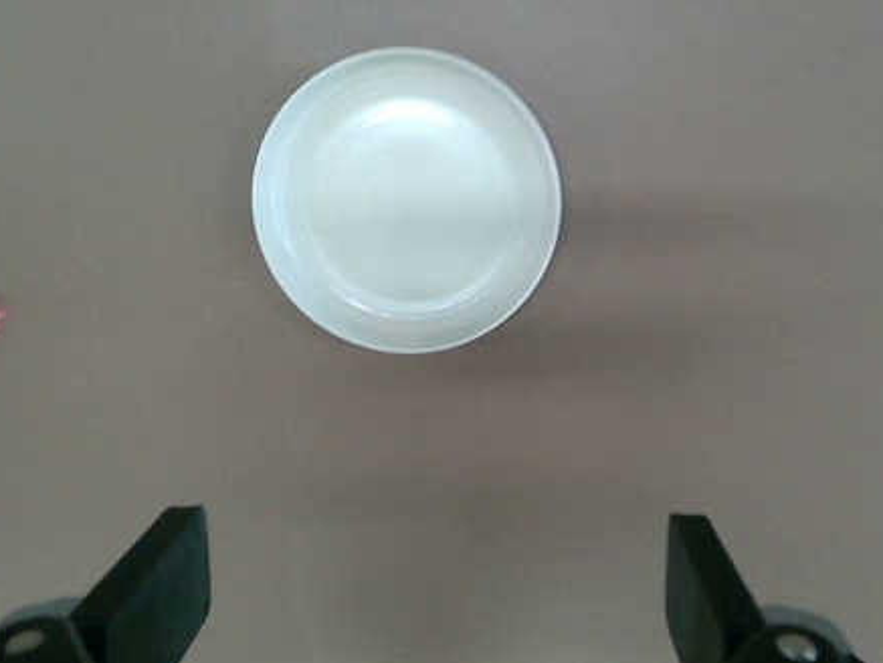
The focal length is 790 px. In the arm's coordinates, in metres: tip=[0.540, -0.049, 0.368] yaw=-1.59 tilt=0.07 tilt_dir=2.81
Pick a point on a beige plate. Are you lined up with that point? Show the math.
Beige plate: pixel (407, 203)
Where the gripper would land: (487, 230)
Error right in the picture ≈ -0.052 m
Error up in the picture ≈ 0.020 m
Picture right, in the arm's axes = (cos(yaw), sin(yaw)) = (cos(-1.59), sin(-1.59)) = (-0.019, -1.000)
Picture up, in the arm's axes = (-sin(yaw), cos(yaw)) = (1.000, -0.019)
Move = error right × picture right + error up × picture up = -0.052 × (-0.019, -1.000) + 0.020 × (1.000, -0.019) = (0.021, 0.052) m
Goal = tip + move = (0.540, -0.049) + (0.021, 0.052) = (0.561, 0.003) m
Distance to move = √(0.021² + 0.052²) = 0.056 m
Lined up (within 0.02 m)? 0.056 ≥ 0.02, so no
